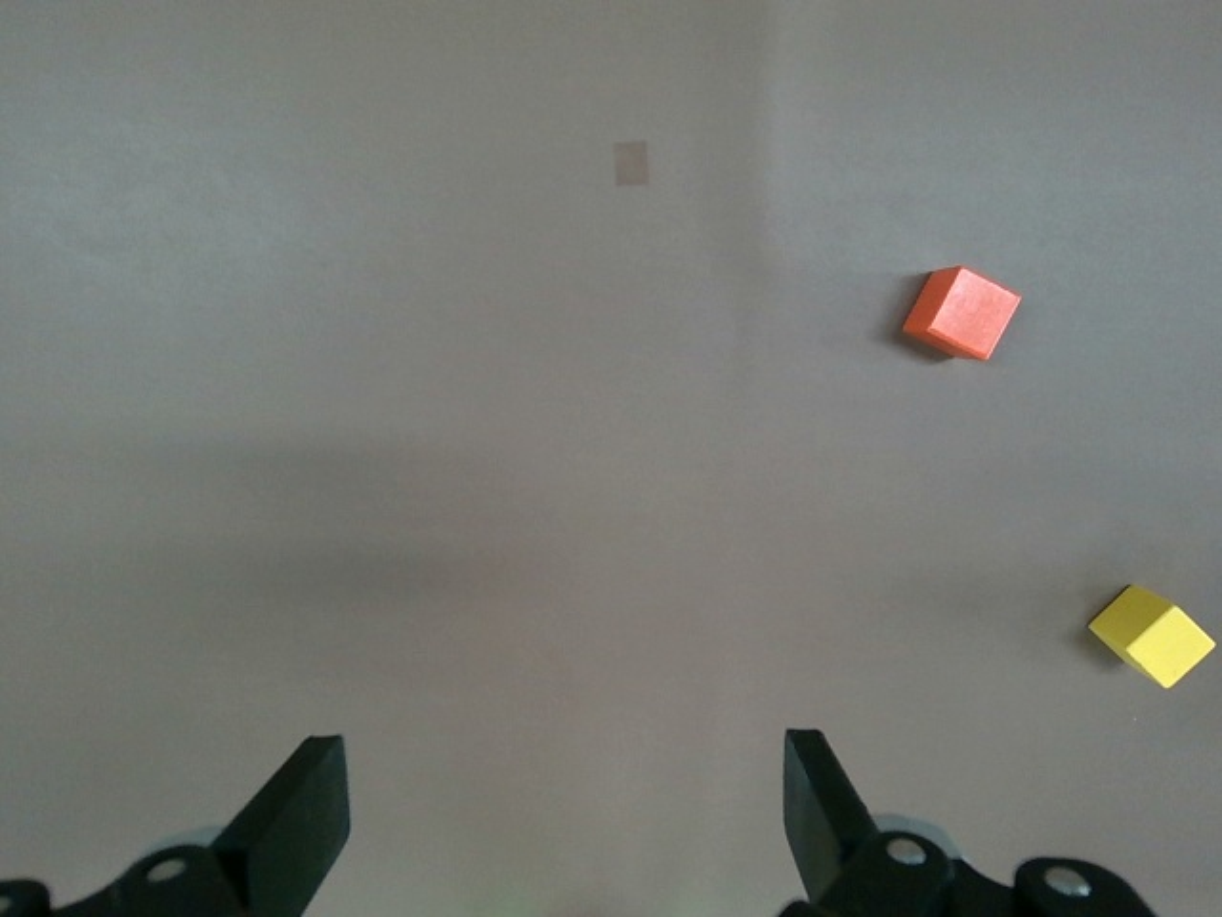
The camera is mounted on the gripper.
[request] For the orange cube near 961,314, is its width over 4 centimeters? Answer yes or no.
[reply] yes
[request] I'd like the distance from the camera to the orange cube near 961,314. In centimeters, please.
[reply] ~50.3 centimeters
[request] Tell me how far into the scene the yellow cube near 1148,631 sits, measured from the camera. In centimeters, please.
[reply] ~54.6 centimeters
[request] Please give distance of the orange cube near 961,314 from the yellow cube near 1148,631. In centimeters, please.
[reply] ~28.1 centimeters
